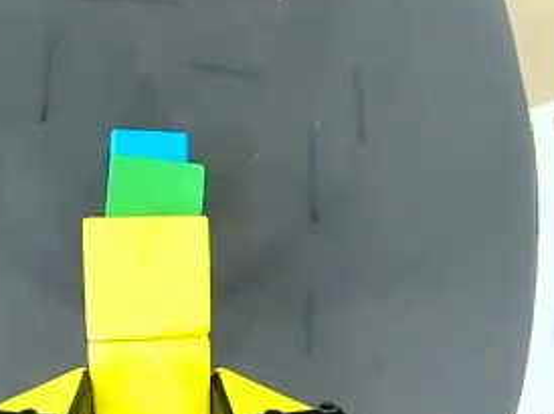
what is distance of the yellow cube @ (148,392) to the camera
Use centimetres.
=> 9.0
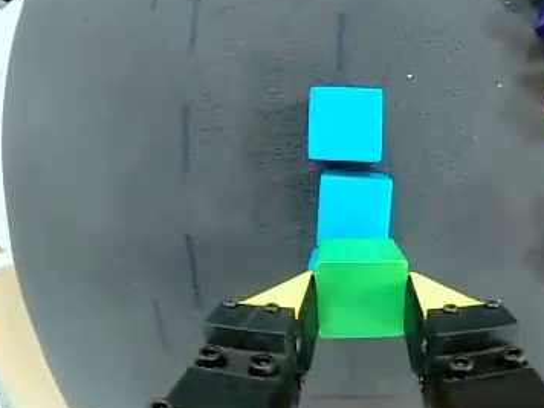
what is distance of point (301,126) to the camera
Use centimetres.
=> 15.4
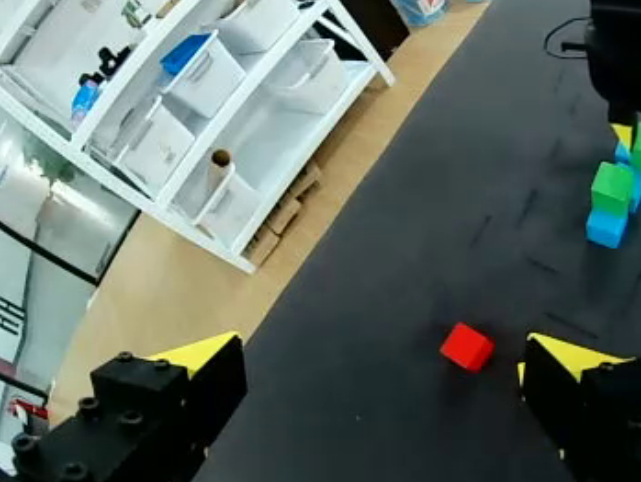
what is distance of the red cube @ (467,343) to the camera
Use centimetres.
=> 28.9
